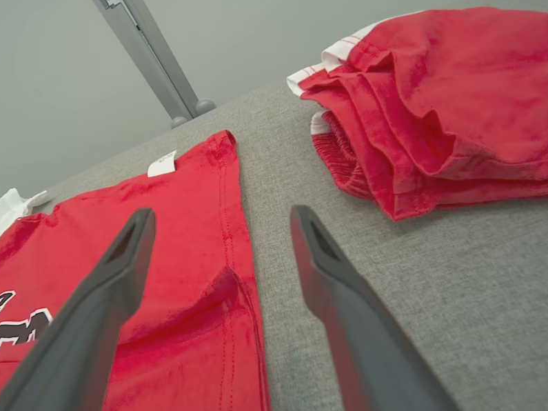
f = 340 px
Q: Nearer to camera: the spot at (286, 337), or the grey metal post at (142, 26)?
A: the spot at (286, 337)
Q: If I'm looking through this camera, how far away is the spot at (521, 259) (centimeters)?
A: about 16.3 centimetres
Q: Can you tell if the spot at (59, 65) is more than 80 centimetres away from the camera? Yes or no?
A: no
